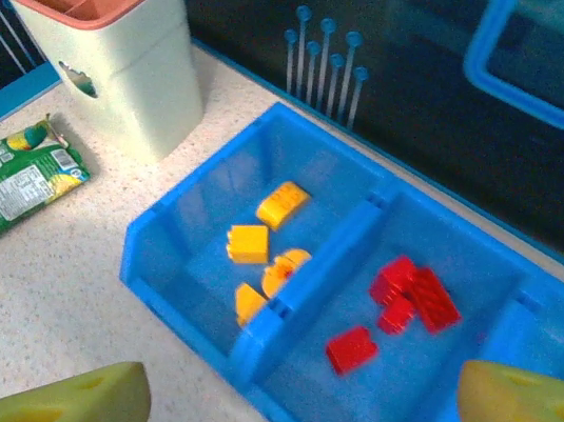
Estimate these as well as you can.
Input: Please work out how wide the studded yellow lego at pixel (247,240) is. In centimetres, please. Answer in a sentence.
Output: For the studded yellow lego at pixel (247,240), the width is 4.4 cm.
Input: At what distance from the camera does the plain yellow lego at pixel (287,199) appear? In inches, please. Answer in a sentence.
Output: The distance between the lens and the plain yellow lego at pixel (287,199) is 19.2 in.
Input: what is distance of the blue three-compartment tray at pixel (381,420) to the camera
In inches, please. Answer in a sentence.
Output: Along the camera's viewing axis, the blue three-compartment tray at pixel (381,420) is 15.4 in out.
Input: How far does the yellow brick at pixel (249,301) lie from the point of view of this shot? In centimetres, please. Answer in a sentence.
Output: The yellow brick at pixel (249,301) appears at a camera distance of 41.2 cm.
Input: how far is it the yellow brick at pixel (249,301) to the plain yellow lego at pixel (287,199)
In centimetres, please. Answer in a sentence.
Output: The segment joining the yellow brick at pixel (249,301) and the plain yellow lego at pixel (287,199) has a length of 13.6 cm.
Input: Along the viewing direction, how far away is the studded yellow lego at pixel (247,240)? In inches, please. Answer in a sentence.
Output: The studded yellow lego at pixel (247,240) appears at a camera distance of 17.6 in.
